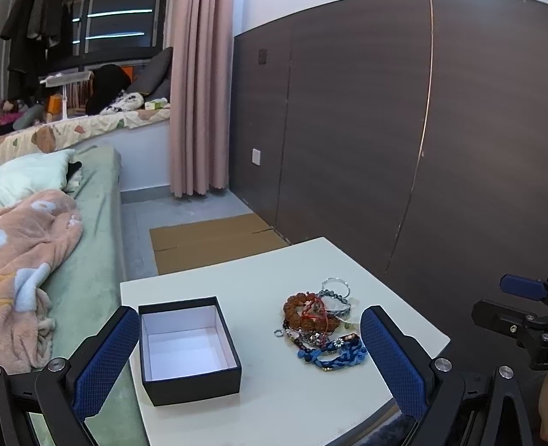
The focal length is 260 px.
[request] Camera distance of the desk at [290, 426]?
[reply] Roughly 22.5 centimeters.
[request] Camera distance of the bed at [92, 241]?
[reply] Roughly 50.0 centimeters.
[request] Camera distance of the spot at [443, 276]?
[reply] Roughly 65.8 centimeters.
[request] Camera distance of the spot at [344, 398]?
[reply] Roughly 25.9 centimeters.
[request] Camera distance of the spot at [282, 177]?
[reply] Roughly 135.3 centimeters.
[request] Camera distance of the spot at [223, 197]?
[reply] Roughly 188.9 centimeters.
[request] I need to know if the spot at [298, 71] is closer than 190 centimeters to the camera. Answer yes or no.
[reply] yes
